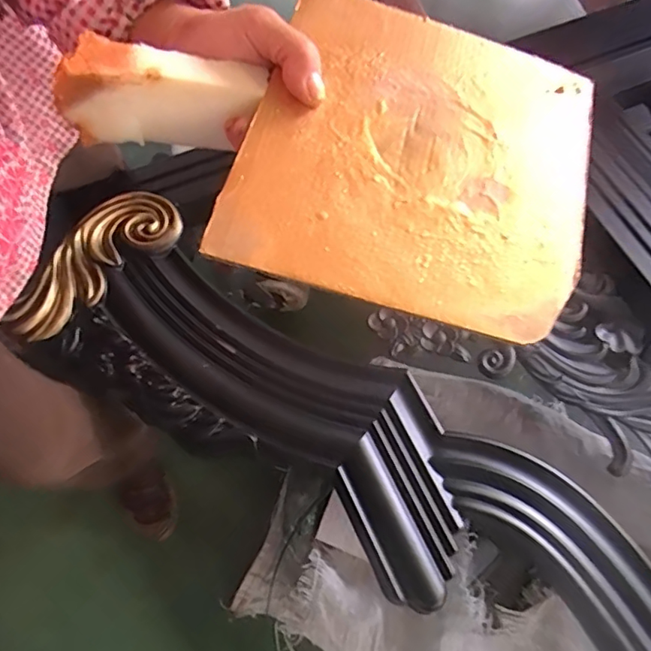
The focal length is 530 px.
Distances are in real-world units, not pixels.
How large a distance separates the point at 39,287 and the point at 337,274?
673mm

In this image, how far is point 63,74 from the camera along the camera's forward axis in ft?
0.80

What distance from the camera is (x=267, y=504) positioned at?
970mm

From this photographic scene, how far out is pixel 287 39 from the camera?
0.26 meters

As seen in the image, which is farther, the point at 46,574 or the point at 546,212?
the point at 46,574

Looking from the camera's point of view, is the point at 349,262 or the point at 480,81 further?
the point at 480,81

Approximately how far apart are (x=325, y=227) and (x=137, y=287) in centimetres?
59.7

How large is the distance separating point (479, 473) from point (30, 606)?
2.630 feet

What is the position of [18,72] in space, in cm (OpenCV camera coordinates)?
(-29.6, -24.4, 50.4)

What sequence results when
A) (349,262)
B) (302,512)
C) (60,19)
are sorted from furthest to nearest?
(302,512) > (60,19) > (349,262)

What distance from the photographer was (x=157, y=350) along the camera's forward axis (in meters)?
0.76

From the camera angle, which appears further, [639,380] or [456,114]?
[639,380]

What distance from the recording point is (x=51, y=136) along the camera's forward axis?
560 mm

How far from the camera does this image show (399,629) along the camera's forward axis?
0.82 m

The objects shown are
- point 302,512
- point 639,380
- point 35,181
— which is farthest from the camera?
point 302,512

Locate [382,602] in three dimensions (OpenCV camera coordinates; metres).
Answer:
(0.089, 0.432, 0.837)

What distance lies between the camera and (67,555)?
0.96m

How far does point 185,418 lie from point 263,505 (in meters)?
0.34

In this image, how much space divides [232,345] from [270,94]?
1.666 ft

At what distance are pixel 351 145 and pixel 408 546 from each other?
53.6 cm

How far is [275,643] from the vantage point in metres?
0.92

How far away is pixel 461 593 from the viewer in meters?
0.77

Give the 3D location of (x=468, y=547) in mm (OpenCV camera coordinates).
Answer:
(216, 334, 809)
